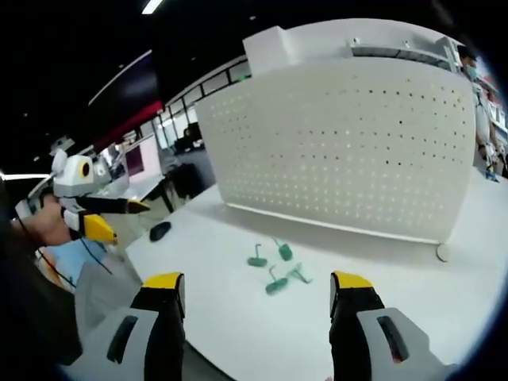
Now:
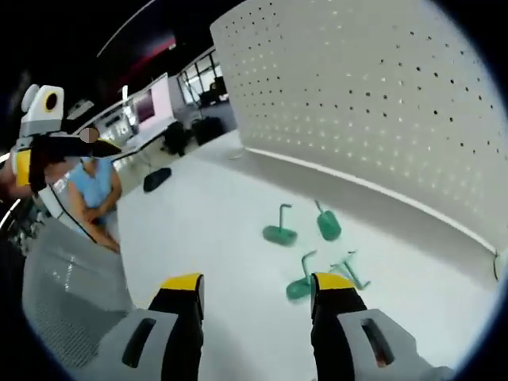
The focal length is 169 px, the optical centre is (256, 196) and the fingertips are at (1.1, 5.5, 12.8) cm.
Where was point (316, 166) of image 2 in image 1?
[283, 216]
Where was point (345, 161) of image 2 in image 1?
[308, 209]
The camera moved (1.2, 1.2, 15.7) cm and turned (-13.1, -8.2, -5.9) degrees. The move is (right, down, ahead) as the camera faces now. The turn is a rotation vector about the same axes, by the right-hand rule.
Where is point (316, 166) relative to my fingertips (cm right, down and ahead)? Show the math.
Match in image 1: (283, 216)
Lens distortion: too large to triangulate
Depth by eye ≈ 30.5 cm
Right of the camera ≈ 11.3 cm
Down from the camera ≈ -5.8 cm
From the fingertips = (right, down, depth) - fingertips = (11.3, -5.8, 30.5) - (1.1, 5.5, 12.8) = (10.2, -11.3, 17.7) cm
Would closing now pinch that exact spot? no
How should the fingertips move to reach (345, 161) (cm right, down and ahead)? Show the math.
Match in image 1: (308, 209)
Lens distortion: too large to triangulate
Depth by eye ≈ 25.1 cm
Right of the camera ≈ 14.9 cm
Down from the camera ≈ -5.9 cm
From the fingertips = (right, down, depth) - fingertips = (14.9, -5.9, 25.1) - (1.1, 5.5, 12.8) = (13.8, -11.4, 12.3) cm
Would closing now pinch that exact spot? no
